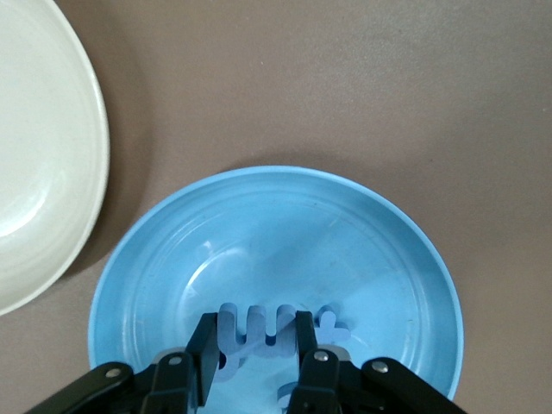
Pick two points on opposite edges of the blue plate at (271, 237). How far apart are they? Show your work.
Real span ≈ 17.6 cm
Opposite edges: (109, 259), (454, 289)
Span in pixels = √((454 − 109)² + (289 − 259)²) = 346 px
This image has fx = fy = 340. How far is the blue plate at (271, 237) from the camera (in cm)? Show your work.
Depth = focal length × real span / span in pixels = 340 × 17.6 / 346 = 17.3 cm
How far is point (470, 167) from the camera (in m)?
0.19
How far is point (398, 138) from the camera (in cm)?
18.4
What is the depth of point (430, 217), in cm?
19.1
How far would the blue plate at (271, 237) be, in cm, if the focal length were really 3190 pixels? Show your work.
Depth = focal length × real span / span in pixels = 3190 × 17.6 / 346 = 162.3 cm
